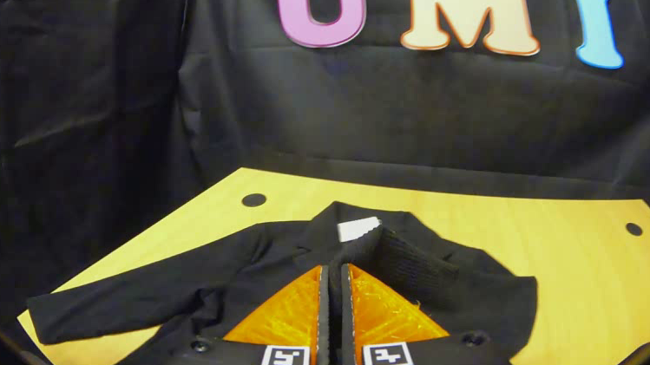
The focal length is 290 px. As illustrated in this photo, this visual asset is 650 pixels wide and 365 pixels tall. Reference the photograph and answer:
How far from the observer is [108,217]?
61.4 centimetres

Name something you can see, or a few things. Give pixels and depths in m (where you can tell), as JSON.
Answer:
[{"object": "yellow wooden worktop", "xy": [594, 282]}, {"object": "black long-sleeved cloth garment", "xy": [265, 273], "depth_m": 0.324}]

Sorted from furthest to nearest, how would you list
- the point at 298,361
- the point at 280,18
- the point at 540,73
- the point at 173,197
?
the point at 173,197 > the point at 280,18 > the point at 540,73 > the point at 298,361

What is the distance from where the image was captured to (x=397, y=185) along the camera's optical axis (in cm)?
77.3

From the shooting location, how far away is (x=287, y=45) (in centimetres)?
69.1

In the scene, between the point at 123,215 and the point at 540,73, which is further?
the point at 123,215

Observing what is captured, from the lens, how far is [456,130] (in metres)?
0.661

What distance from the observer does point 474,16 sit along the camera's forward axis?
0.515 metres

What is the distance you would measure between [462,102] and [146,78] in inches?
34.27

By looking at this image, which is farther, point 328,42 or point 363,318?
point 328,42

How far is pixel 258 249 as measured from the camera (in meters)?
0.377

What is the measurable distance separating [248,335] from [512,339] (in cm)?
27.1

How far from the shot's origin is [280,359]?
0.213 ft

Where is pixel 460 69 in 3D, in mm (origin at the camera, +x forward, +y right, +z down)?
(590, 329, -308)

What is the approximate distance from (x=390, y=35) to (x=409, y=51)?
66 millimetres

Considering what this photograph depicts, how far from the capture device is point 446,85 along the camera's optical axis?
2.035 ft

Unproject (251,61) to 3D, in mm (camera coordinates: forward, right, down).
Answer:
(736, -213, -391)

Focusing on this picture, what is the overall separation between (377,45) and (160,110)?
65.5 centimetres
